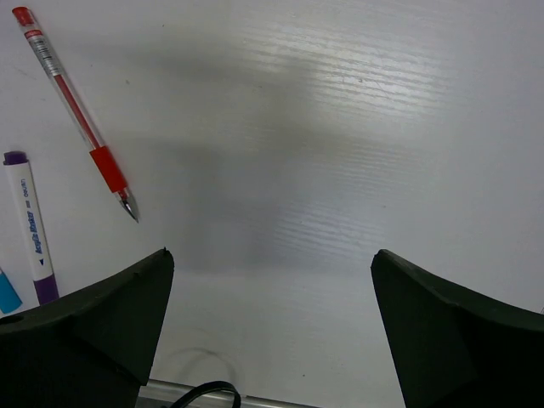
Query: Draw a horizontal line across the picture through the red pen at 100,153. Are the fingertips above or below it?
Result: Below
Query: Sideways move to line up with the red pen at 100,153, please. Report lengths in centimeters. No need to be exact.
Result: Left 11 cm
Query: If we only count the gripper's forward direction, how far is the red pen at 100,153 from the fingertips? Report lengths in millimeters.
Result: 84 mm
